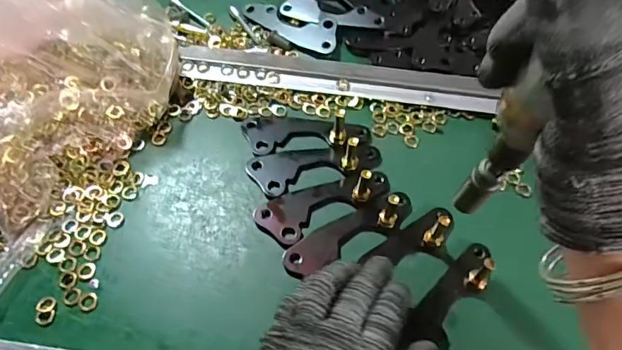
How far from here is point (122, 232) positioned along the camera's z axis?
36.1cm

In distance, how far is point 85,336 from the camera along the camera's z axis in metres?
0.320

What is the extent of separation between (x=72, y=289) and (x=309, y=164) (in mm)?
202

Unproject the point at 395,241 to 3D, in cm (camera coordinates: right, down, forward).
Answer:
(6.5, 5.1, 35.9)

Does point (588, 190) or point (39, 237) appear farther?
point (39, 237)

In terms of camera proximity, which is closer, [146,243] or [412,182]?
[146,243]

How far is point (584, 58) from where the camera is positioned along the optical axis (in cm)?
14.1

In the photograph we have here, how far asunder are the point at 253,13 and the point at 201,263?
27.0cm

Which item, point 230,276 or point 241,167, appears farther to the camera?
point 241,167

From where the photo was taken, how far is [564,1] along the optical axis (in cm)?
14.0

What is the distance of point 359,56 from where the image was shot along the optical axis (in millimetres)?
457

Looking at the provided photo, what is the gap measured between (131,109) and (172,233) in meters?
0.118

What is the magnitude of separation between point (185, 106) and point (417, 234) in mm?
232

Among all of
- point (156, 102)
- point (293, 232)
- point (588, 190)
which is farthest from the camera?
point (156, 102)

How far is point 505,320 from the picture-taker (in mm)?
328

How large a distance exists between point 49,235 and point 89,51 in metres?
0.171

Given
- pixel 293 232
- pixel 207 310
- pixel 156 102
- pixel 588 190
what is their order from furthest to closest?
pixel 156 102, pixel 293 232, pixel 207 310, pixel 588 190

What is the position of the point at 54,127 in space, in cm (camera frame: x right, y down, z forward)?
(-20.5, -3.8, 37.3)

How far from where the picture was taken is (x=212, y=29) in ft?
1.554

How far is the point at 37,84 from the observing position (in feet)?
1.272

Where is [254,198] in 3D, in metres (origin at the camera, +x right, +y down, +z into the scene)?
(-0.046, 0.019, 0.379)

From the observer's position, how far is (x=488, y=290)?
338mm

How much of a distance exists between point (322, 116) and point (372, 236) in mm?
126
